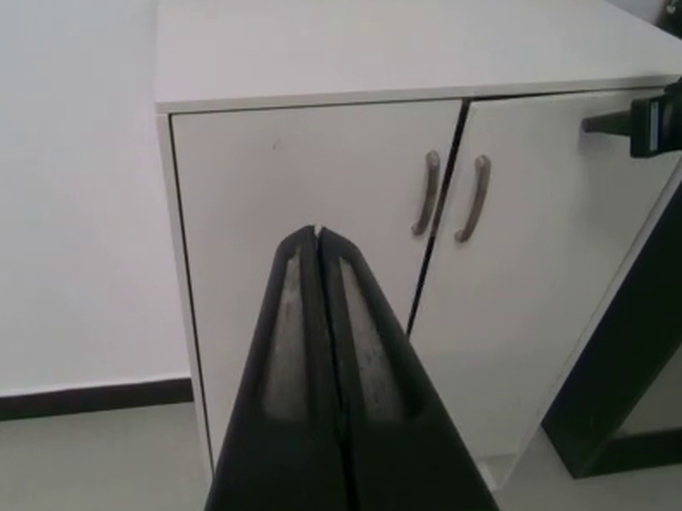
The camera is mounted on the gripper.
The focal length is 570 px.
From the viewpoint of this photo, the point at column 432, row 19 is 61.7 cm away.
Measured from the camera, the point at column 425, row 4 is 66.2 cm away.
Checking the point at column 584, row 418 against the point at column 206, row 202, the farther from the camera turns out to be the point at column 584, row 418.
Seen from the camera, the point at column 133, row 97 lies at a depth of 71.1 cm.
For the point at column 28, row 16 versus the point at column 106, row 151, the deeper object is the point at column 106, row 151.
